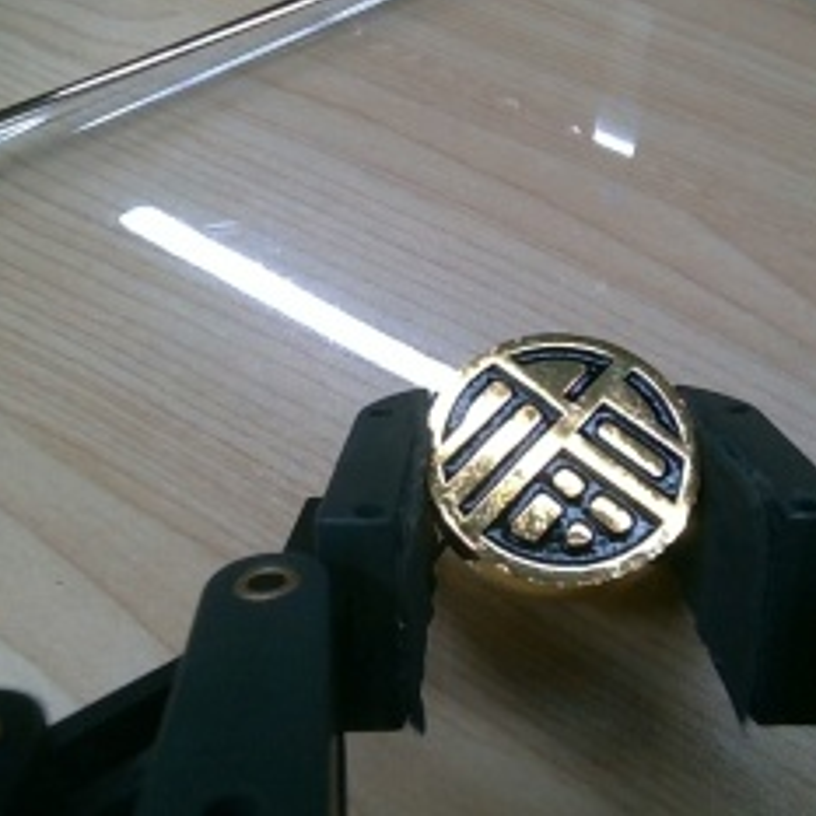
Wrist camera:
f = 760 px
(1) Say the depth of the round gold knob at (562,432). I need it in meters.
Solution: 0.078 meters
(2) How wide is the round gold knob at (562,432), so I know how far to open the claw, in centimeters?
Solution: 2.7 centimeters
